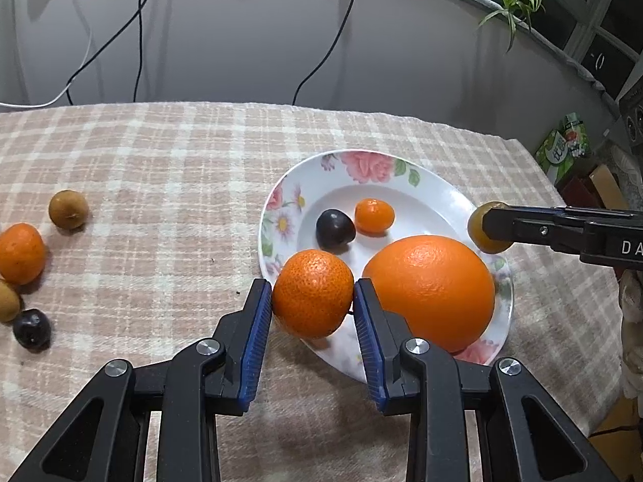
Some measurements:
Input: For a two-finger grasp, how wide is the dark plum? Use a full sentence.
Output: The real-world width of the dark plum is close to 2.6 centimeters.
Input: In three-dimensional space, how far apart are the flowered white plate @ (425, 185) and the small mandarin @ (375, 216)? Use a full sentence.
Output: The segment joining the flowered white plate and the small mandarin has a length of 6.2 centimeters.
Input: Need depth of the small mandarin from the camera. Use a full sentence.
Output: Along the camera's viewing axis, the small mandarin is 21.3 centimeters out.
